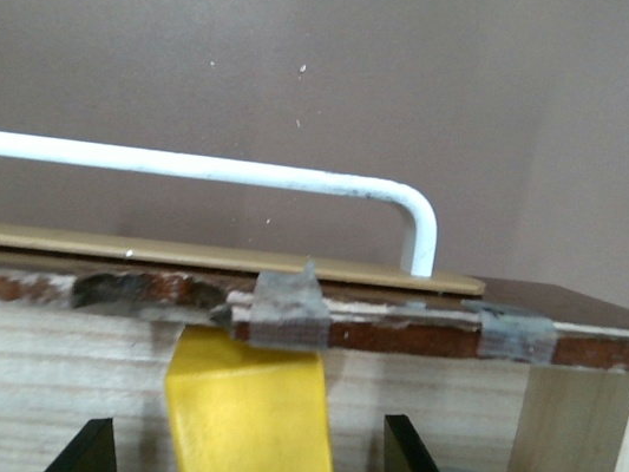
> Of left or right, which half of the picture contains the handle?
left
> Taking x to grow rightward, would the offset dx = x_object - x_centre for the handle be negative or positive?
negative
